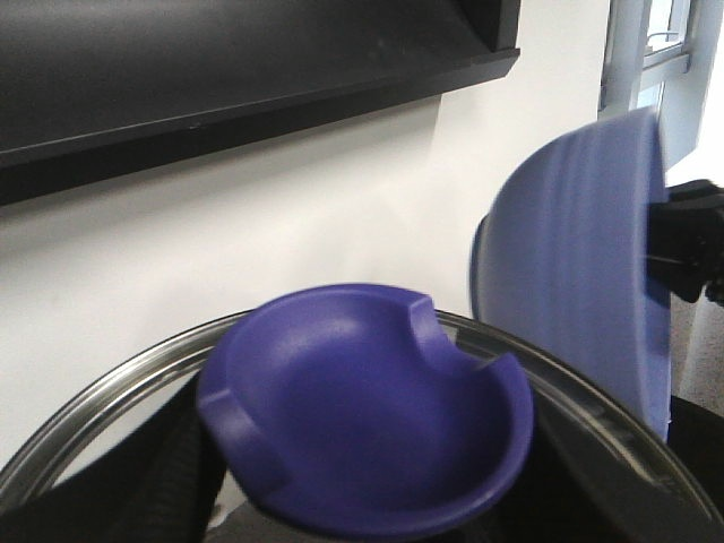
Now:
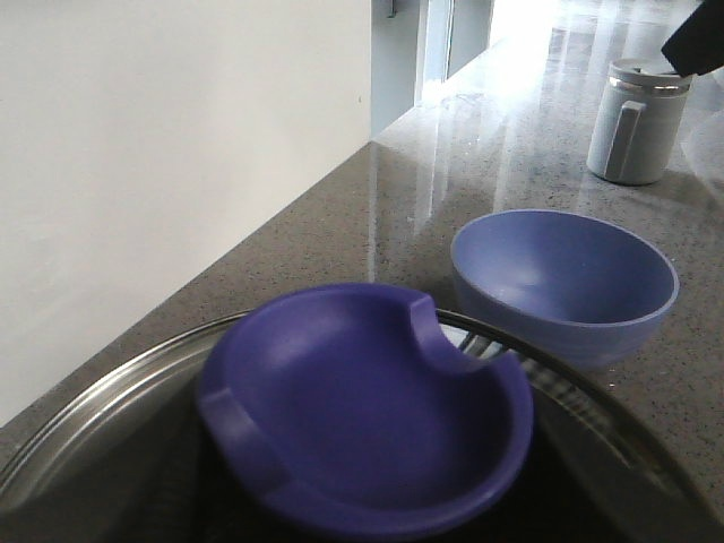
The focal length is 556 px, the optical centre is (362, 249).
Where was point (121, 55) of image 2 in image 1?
[434, 193]
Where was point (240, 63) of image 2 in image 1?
[497, 188]
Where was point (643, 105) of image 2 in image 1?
out of view
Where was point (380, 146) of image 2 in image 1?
hidden
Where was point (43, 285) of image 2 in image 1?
hidden
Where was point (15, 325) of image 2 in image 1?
hidden
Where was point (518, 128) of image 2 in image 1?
out of view
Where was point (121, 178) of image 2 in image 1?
[422, 269]
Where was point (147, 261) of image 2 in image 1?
hidden
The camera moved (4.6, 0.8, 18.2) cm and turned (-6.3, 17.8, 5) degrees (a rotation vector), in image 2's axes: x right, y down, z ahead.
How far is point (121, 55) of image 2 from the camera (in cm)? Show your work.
In image 1: (434, 193)
Lens distortion: small
Corrected for the turn = (434, 193) rotated by (6.3, -17.8, -5) degrees = (251, 130)
Parallax in x = 251 - 121 = 130 px
Pixels from centre = 251 - 362 = -111 px
Depth = (focal length × move right - pixels from centre × move ahead) / parallax = (556 × 4.6 - (-111) × 18.2) / 130 = (2557.6 - (-2020.2)) / 130 = 4577.8 / 130 = 35.2 cm
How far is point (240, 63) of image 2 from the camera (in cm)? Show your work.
In image 1: (497, 188)
Lens distortion: small
Corrected for the turn = (497, 188) rotated by (6.3, -17.8, -5) degrees = (314, 123)
Parallax in x = 314 - 240 = 74 px
Pixels from centre = 314 - 362 = -48 px
Depth = (focal length × move right - pixels from centre × move ahead) / parallax = (556 × 4.6 - (-48) × 18.2) / 74 = (2557.6 - (-873.6)) / 74 = 3431.2 / 74 = 46.4 cm
